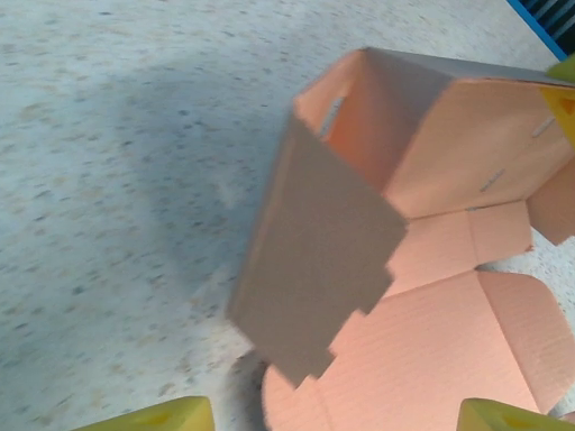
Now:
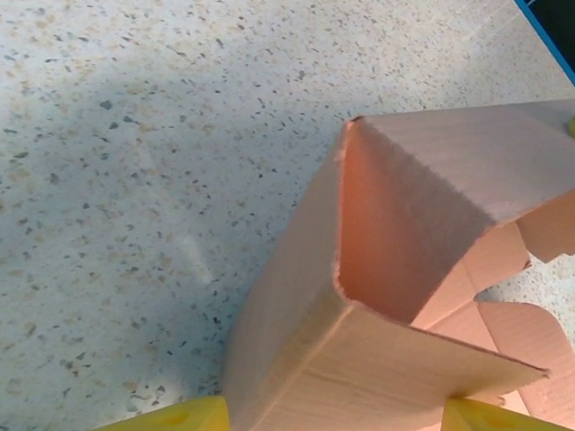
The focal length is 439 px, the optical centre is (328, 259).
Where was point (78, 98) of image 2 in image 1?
[165, 108]
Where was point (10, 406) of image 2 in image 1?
[115, 301]
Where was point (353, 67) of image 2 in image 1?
hidden
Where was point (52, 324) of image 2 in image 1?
[143, 253]
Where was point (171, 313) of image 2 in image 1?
[224, 257]
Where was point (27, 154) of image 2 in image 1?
[131, 143]
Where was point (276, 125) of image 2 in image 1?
hidden
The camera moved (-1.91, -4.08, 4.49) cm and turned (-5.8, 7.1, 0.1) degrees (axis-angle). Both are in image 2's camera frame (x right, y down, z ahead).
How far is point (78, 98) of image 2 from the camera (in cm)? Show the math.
Same point in image 1: (165, 108)
Lens distortion: small
Without the rotation = (165, 108) rotated by (5.8, -7.1, -0.1) degrees = (91, 46)
Shift in y = 46 - 98 = -52 px
Pixels from centre = 46 - 259 = -213 px
Depth = (focal length * move down - pixels from centre * move ahead) / shift = (439 * (-4.08) - (-213) * 4.49) / (-52) = (-1791.12 - (-956.37)) / (-52) = -834.75 / (-52) = 16.1 cm
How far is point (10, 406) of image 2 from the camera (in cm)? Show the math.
Same point in image 1: (115, 301)
Lens distortion: small
Without the rotation = (115, 301) rotated by (5.8, -7.1, -0.1) degrees = (44, 258)
Shift in y = 258 - 406 = -148 px
Pixels from centre = 258 - 259 = -1 px
Depth = (focal length * move down - pixels from centre * move ahead) / shift = (439 * (-4.08) - (-1) * 4.49) / (-148) = (-1791.12 - (-4.49)) / (-148) = -1786.63 / (-148) = 12.1 cm
